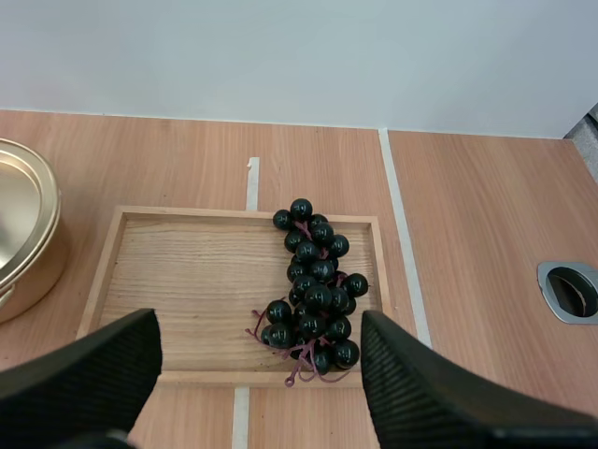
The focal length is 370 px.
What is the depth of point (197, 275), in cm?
33.9
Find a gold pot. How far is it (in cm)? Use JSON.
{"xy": [34, 250], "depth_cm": 26.9}
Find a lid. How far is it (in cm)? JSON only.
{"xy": [30, 198], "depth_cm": 29.5}
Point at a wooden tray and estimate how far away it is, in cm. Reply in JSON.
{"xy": [198, 266], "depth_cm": 34.4}
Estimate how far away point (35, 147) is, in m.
0.409
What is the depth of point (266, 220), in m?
0.364
